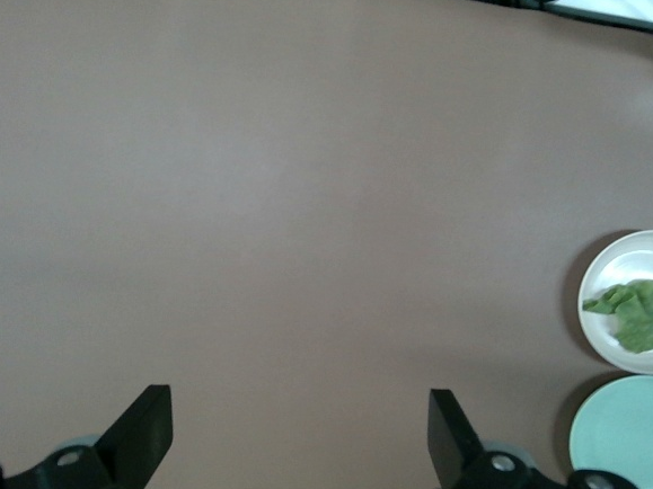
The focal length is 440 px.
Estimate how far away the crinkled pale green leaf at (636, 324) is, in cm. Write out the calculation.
True span ≈ 9.8 cm
Opposite edges: (632, 282), (640, 351)
Span in the image = sqrt((640 - 632)^2 + (351 - 282)^2) = 69 px
Distance from the camera = focal length * true span / span in the image = 440 * 9.8 / 69 = 62.5 cm
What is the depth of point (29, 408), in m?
0.67
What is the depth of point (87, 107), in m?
0.65
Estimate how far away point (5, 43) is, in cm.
65.3
